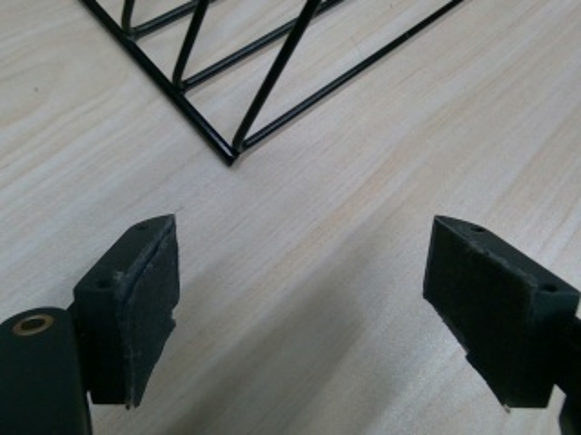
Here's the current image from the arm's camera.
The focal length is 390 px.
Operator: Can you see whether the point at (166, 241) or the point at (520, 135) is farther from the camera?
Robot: point at (520, 135)
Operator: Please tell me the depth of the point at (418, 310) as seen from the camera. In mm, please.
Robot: 131
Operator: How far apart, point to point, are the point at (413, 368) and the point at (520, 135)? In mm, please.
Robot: 107
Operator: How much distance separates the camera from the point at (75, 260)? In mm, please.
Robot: 116
